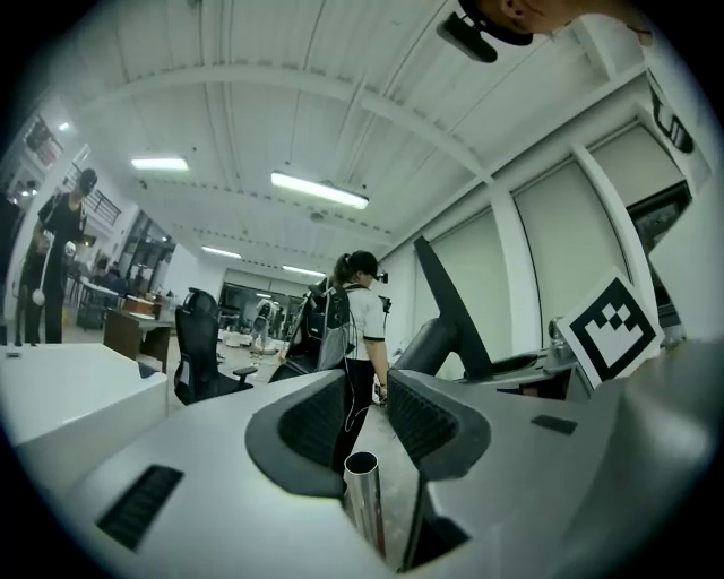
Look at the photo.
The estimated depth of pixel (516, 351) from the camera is 106.2 centimeters.
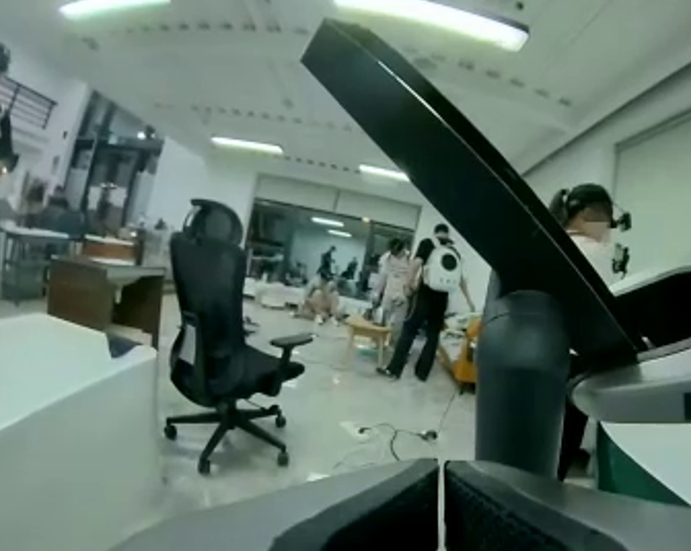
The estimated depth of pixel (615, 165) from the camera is 194.2 centimeters.
